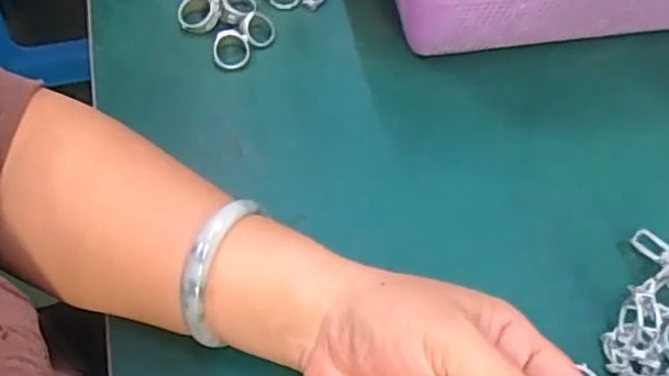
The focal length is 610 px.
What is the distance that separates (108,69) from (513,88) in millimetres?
256

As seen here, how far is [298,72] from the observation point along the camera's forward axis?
39.6 cm

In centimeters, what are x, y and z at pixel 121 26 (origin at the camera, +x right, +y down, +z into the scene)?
(-14.2, -10.6, 40.3)

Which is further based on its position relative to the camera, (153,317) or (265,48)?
(265,48)

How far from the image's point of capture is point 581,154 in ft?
1.241

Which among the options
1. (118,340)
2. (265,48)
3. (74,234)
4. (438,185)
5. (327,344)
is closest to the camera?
(327,344)

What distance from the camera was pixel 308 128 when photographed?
375 mm

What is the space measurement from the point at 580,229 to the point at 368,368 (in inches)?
7.32

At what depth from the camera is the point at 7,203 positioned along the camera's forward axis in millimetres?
263

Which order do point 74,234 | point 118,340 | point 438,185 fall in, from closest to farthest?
point 74,234 → point 118,340 → point 438,185

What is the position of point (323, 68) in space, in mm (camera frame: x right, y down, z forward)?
(-9, -75, 398)

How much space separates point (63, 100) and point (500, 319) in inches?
8.96

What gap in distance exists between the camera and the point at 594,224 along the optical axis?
35.6cm

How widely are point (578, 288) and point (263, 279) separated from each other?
18.2 centimetres

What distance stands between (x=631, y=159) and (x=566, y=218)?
0.060 m

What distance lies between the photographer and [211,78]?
0.389m

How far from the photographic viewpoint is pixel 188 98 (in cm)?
38.2

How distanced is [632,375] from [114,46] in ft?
1.156

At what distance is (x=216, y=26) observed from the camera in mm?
406

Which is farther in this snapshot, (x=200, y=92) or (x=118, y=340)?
(x=200, y=92)

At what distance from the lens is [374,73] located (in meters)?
0.400

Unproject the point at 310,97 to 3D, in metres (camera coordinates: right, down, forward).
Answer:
(-0.016, -0.055, 0.387)

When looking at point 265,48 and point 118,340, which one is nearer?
point 118,340
